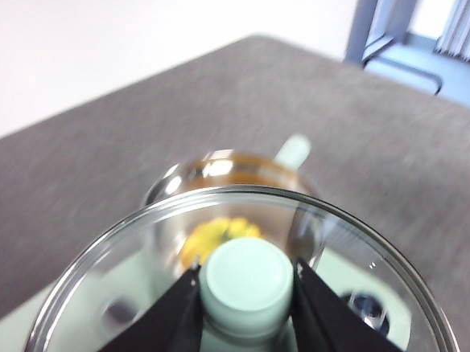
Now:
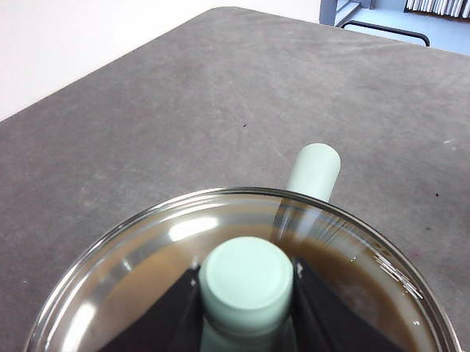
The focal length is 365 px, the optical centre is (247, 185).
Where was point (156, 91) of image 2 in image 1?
[199, 95]
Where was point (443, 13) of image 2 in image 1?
[469, 57]
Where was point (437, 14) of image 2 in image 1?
[464, 58]
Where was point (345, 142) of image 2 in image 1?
[331, 149]
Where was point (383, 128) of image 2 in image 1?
[361, 143]
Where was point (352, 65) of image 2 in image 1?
[351, 94]
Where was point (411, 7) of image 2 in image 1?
[440, 49]
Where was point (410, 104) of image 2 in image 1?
[387, 129]
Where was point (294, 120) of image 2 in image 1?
[297, 129]
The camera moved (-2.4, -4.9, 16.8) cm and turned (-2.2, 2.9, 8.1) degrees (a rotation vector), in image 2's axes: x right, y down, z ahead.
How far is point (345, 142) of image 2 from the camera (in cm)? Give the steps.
Match in image 1: (331, 149)
Lens distortion: small
Corrected for the turn = (331, 149) rotated by (2.2, -2.9, -8.1) degrees = (305, 125)
Disparity in x = 305 - 345 = -40 px
Pixels from centre = 305 - 247 = 58 px
Depth = (focal length * move right - pixels from centre * move ahead) / disparity = (365 * (-2.4) - 58 * 16.8) / (-40) = (-876 - 974.4) / (-40) = -1850.4 / (-40) = 46.3 cm
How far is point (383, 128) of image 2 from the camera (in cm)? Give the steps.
Match in image 1: (361, 143)
Lens distortion: small
Corrected for the turn = (361, 143) rotated by (2.2, -2.9, -8.1) degrees = (334, 115)
Disparity in x = 334 - 383 = -49 px
Pixels from centre = 334 - 247 = 87 px
Depth = (focal length * move right - pixels from centre * move ahead) / disparity = (365 * (-2.4) - 87 * 16.8) / (-49) = (-876 - 1461.6) / (-49) = -2337.6 / (-49) = 47.7 cm
